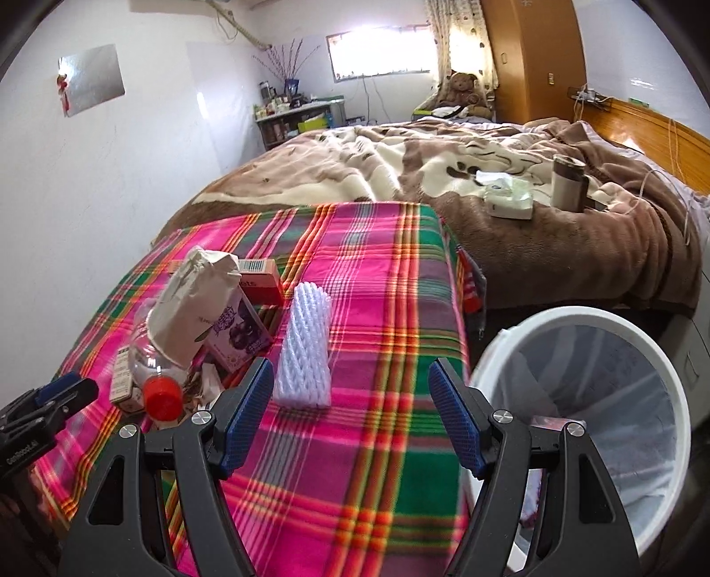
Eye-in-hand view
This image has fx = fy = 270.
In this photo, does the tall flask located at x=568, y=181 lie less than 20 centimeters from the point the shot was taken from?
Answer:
no
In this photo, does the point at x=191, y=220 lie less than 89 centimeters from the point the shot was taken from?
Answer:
yes
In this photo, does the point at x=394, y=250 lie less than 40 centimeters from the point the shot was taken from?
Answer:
yes
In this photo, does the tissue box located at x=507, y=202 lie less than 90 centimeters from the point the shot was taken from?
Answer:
yes
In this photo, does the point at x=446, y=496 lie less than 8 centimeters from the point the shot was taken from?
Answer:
no
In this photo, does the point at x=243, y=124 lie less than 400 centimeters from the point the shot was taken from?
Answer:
yes
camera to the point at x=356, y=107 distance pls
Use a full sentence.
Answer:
The point at x=356, y=107 is at a depth of 215.9 centimeters.
